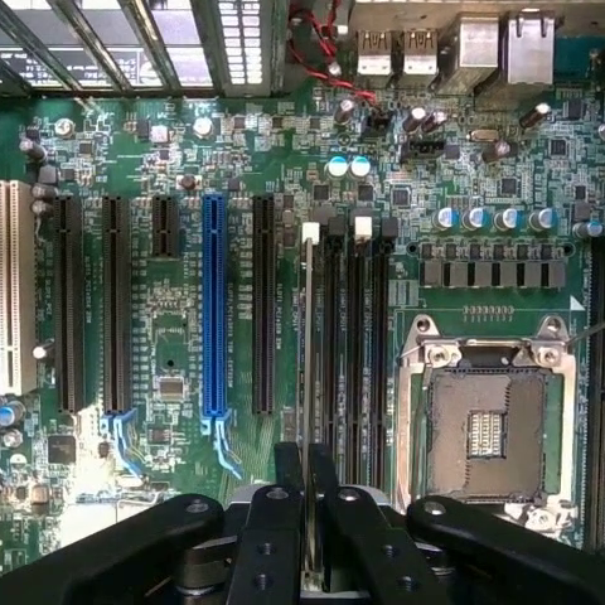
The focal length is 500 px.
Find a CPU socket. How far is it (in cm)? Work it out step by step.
Pixel: (485, 422)
Edge pixels: (395, 419), (574, 423)
Span in the image = √((574 - 395)² + (423 - 419)²) = 179 px
Physical span ≈ 7.7 cm
Depth = focal length · physical span / span in the image = 500 · 7.7 / 179 = 21.5 cm
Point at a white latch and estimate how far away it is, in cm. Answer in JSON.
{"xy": [311, 233], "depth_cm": 19.1}
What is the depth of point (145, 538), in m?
0.088
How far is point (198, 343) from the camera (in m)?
0.212
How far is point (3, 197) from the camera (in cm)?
19.4
